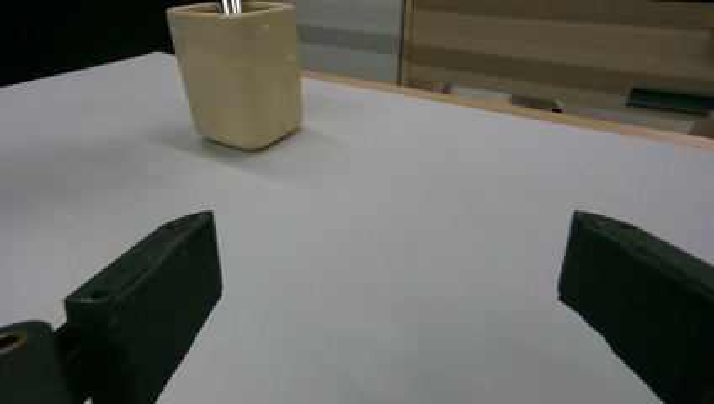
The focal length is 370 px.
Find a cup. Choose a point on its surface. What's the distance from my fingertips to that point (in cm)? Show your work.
Where the fingertips would meet: at (385, 223), depth ≈ 11.2 cm
Cup: at (238, 71), depth ≈ 27.6 cm
Forward = object depth − fingertip depth = 27.6 − 11.2 = 16.4 cm
Right of the fingertips ≈ -9.8 cm
Down from the fingertips ≈ -10.5 cm
Total distance = √(forward² + right² + down²) = √(16.4² + (-9.8)² + (-10.5)²) = 21.8 cm
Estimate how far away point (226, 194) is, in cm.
26.7
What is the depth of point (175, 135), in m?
0.351
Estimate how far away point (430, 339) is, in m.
0.168
